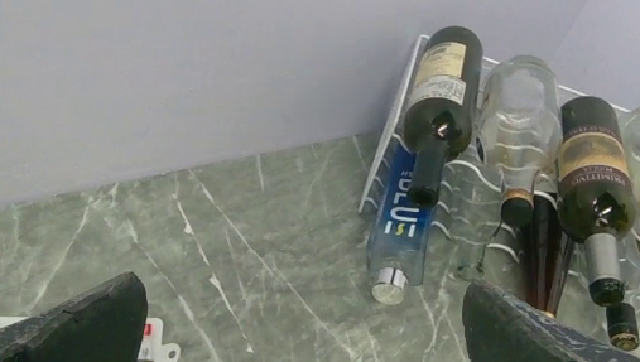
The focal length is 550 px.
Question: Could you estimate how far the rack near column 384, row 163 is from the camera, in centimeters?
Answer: Roughly 65.4 centimeters

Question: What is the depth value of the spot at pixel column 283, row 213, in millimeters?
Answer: Roughly 643 millimeters

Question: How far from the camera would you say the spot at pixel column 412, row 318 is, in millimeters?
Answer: Roughly 578 millimeters

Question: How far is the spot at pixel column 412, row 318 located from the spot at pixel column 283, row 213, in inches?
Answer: Roughly 7.5 inches

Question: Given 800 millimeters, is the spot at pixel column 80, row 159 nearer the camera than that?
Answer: Yes

